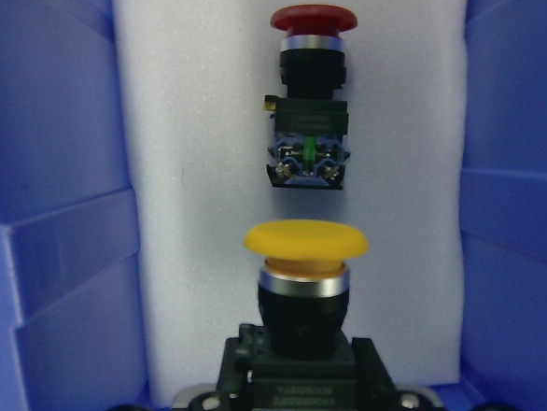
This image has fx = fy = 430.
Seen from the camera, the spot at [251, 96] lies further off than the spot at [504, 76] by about 1.4 inches.
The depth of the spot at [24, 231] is 5.1 inches.
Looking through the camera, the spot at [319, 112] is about 7.5 inches away.
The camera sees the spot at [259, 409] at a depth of 4.3 inches.
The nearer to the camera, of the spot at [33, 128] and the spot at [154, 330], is the spot at [33, 128].
